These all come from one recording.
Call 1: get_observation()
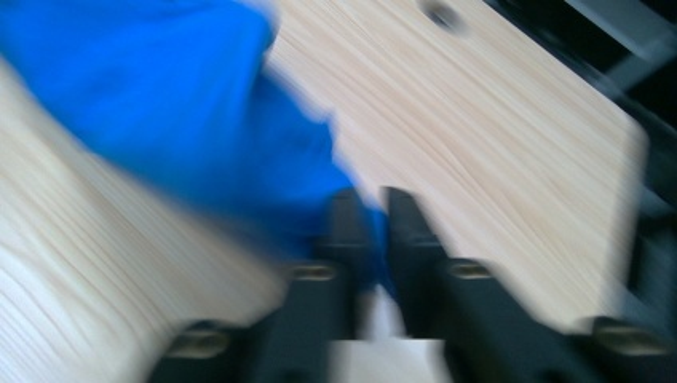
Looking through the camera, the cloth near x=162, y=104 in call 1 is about 17.4 cm away.
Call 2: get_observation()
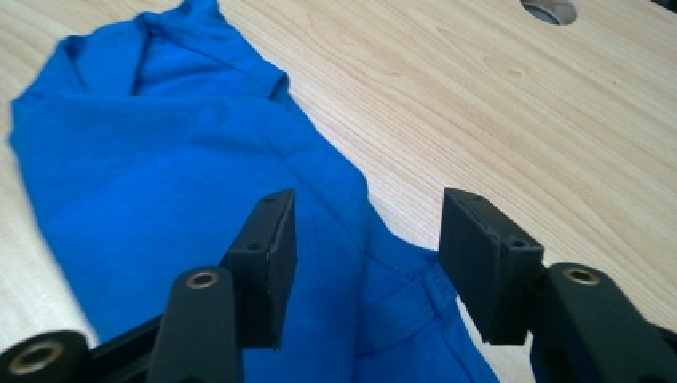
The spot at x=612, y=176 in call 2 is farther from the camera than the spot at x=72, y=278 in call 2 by 7.6 cm.
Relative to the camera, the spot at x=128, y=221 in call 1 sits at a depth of 17.4 cm.
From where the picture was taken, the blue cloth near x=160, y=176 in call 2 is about 14.3 cm away.
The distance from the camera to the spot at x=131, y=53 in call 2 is 17.4 cm.
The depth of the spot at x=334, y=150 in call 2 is 17.2 cm.
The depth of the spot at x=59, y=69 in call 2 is 17.6 cm.
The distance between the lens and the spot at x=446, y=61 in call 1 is 33.2 cm.
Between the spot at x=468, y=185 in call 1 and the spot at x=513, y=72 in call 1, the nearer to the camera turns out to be the spot at x=468, y=185 in call 1.
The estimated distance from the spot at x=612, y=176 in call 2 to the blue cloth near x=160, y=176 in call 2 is 24.6 cm.
